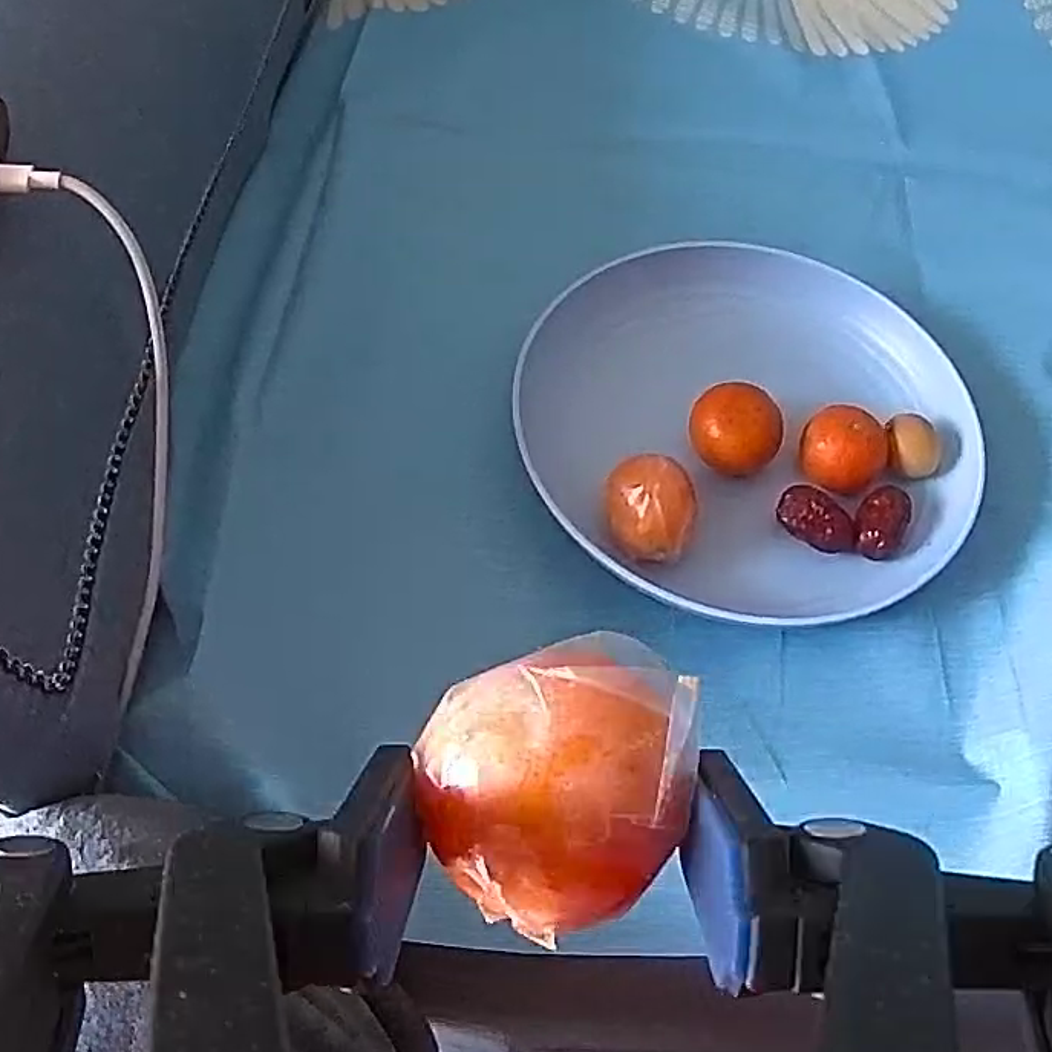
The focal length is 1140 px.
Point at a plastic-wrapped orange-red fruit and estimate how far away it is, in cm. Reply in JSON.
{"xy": [553, 772], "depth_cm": 13.4}
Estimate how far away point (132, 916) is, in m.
0.092
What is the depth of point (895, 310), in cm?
49.3
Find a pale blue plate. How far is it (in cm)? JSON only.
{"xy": [611, 371], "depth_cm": 47.9}
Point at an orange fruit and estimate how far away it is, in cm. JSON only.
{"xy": [731, 426], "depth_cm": 44.5}
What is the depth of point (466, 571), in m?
0.424
